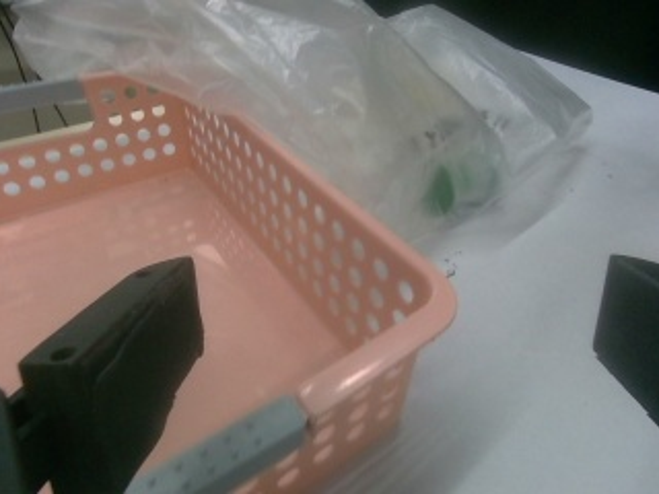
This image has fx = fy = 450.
Input: What depth does the camera see the surface at (631,206) at, in centimeters?
Output: 32.9 cm from the camera.
Input: how far is the surface at (631,206) from the surface at (258,91) in real life
Report lengths in centimeters.
Output: Just about 28.7 cm.
Input: In this image, which is closer: the surface at (369,332) or the surface at (398,278)?
Output: Going with the surface at (398,278).
Input: Can you tell how far the surface at (318,184) is from the camera, in centimeters?
Output: 20.1 cm, roughly.
Input: How distant is the surface at (398,278) from the surface at (369,332), in centimeters?
Output: Somewhere around 4.2 cm.
